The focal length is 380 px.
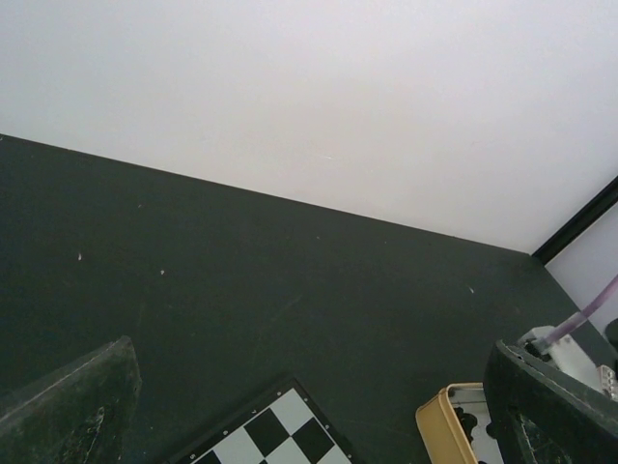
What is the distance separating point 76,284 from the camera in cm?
38.0

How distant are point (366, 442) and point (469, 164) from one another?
1.724 feet

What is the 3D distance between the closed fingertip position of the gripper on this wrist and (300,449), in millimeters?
285

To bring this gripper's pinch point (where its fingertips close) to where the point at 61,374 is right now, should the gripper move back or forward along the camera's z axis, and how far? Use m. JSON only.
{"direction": "back", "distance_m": 0.022}

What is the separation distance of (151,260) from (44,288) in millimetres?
107

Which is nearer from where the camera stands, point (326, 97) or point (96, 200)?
point (96, 200)

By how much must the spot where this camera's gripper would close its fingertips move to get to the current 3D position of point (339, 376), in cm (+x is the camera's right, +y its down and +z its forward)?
(3.2, 12.6, 33.1)

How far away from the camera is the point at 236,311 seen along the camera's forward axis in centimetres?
43.4

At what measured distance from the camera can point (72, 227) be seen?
429mm

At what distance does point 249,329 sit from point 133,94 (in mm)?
348

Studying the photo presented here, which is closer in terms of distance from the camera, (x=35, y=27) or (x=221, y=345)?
(x=221, y=345)

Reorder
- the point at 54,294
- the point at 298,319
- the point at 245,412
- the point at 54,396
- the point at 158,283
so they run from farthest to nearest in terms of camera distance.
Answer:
the point at 298,319
the point at 158,283
the point at 54,294
the point at 245,412
the point at 54,396

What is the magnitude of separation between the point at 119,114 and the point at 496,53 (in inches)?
21.84

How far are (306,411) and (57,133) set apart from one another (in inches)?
19.24

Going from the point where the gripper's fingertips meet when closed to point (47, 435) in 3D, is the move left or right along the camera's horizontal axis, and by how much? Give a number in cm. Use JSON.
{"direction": "left", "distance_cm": 4.6}

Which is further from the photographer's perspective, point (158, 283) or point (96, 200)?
point (96, 200)

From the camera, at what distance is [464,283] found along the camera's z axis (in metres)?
0.679

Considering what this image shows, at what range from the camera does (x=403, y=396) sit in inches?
17.34

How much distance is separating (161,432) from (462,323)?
17.92 inches

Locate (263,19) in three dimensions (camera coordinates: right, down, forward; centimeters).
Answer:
(-5.9, -27.0, 47.3)

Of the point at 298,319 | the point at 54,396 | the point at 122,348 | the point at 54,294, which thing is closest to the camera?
the point at 54,396

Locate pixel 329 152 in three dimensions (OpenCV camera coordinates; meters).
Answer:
(0.032, -0.136, 0.625)

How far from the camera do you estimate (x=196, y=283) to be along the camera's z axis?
0.441 m

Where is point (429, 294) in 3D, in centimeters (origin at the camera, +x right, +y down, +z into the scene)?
(19.2, 9.6, 61.0)

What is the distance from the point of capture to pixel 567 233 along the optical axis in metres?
0.878

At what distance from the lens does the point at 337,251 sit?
0.595 meters

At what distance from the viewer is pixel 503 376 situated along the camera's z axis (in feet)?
0.279
